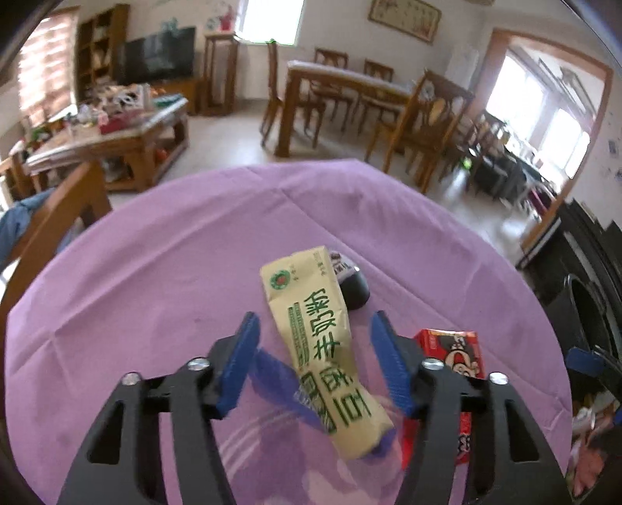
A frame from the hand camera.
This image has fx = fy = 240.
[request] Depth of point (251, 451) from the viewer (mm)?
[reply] It's roughly 95 mm from the lens.
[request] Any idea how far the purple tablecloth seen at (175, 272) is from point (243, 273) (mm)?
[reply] Somewhere around 52 mm.
